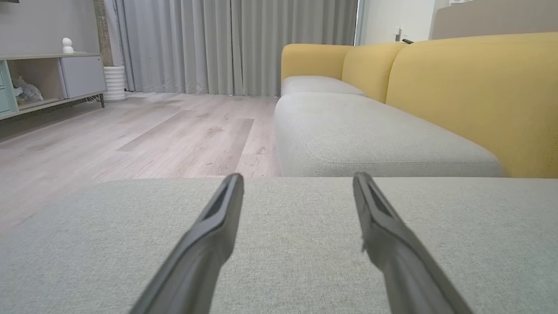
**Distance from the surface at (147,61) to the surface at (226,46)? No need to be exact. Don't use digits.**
One hundred one centimetres.

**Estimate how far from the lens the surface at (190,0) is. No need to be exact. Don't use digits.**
Three hundred thirty centimetres.

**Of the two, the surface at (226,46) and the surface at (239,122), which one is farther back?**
The surface at (226,46).

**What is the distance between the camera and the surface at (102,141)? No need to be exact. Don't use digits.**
One hundred seventy-six centimetres.

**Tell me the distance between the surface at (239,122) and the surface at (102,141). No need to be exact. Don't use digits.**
Ninety-five centimetres.

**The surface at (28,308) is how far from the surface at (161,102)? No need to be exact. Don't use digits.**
Three hundred four centimetres.

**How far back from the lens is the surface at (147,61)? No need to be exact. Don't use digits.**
Three hundred fifty-two centimetres.

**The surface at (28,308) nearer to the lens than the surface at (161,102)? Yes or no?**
Yes.

